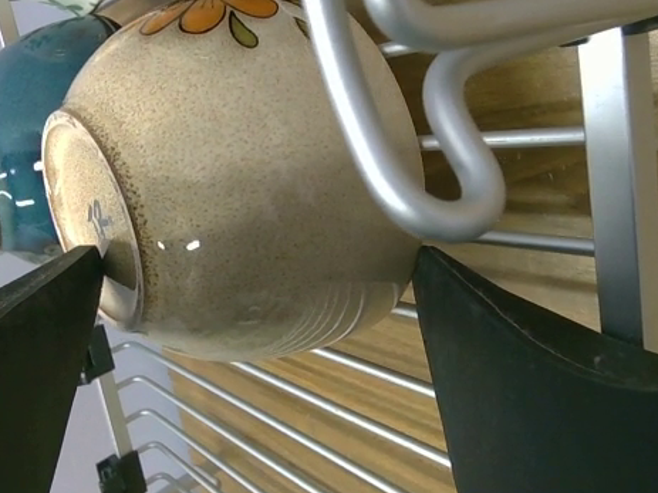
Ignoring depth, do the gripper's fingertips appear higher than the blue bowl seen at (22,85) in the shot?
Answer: no
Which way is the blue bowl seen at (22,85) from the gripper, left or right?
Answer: left
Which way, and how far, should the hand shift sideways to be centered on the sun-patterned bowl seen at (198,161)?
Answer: left: 12mm
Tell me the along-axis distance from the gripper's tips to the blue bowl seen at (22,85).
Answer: about 88mm
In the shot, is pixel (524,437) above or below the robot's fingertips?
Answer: below
